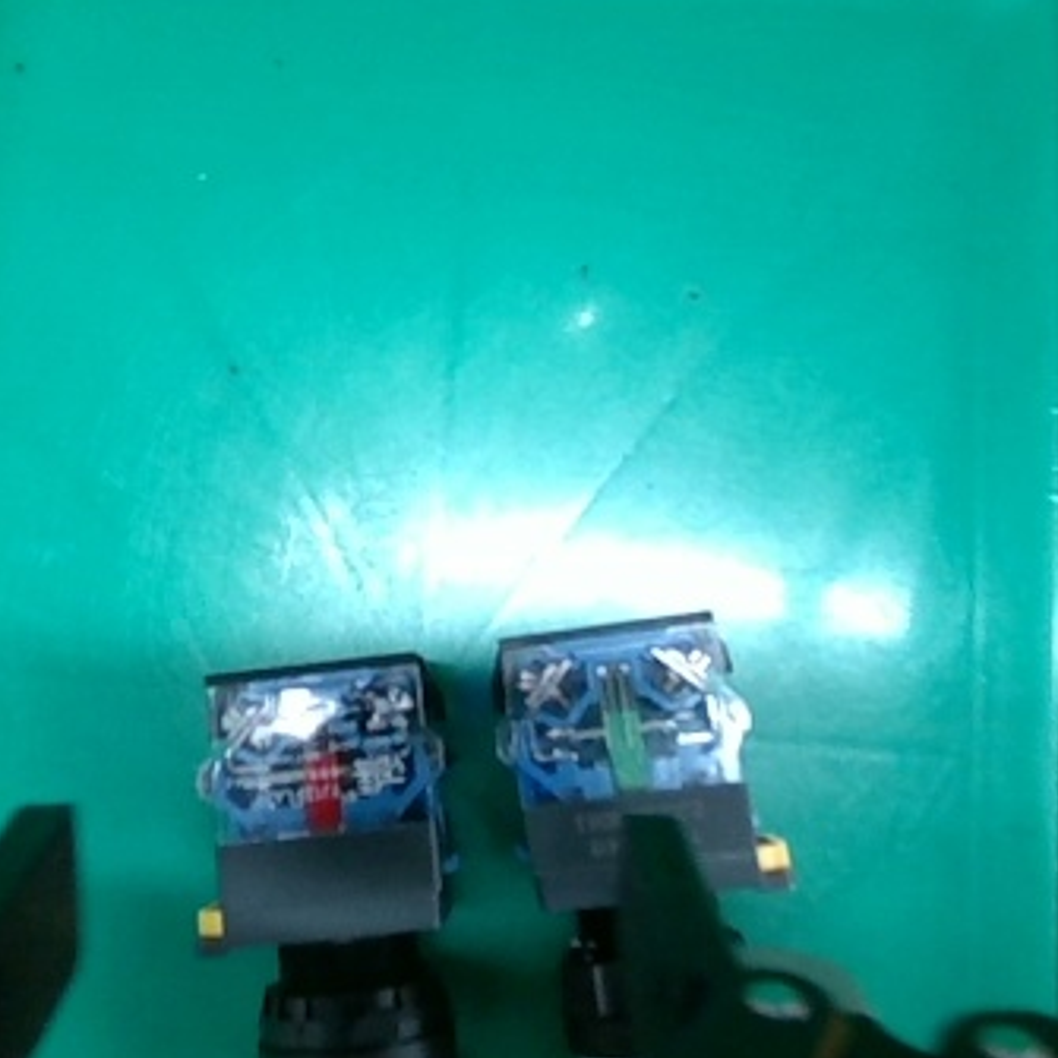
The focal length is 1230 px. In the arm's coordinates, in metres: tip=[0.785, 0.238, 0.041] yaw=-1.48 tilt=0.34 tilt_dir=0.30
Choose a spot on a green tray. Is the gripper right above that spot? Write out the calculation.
Green tray: at (342, 197)
Where the gripper would land: (369, 854)
Gap right in the picture: about -0.008 m
Gap up in the picture: about 0.112 m
Picture right, in the arm's axes = (cos(yaw), sin(yaw)) = (cos(-1.48), sin(-1.48)) = (0.091, -0.996)
Picture up, in the arm's axes = (-sin(yaw), cos(yaw)) = (0.996, 0.091)
Move = gap right * picture right + gap up * picture up = -0.008 * (0.091, -0.996) + 0.112 * (0.996, 0.091) = (0.111, 0.018) m
Target = tip + move = (0.785, 0.238) + (0.111, 0.018) = (0.896, 0.256) m
Distance to move = sqrt(0.111^2 + 0.018^2) = 0.112 m
Lined up (within 0.02 m)? 0.112 >= 0.02, so no
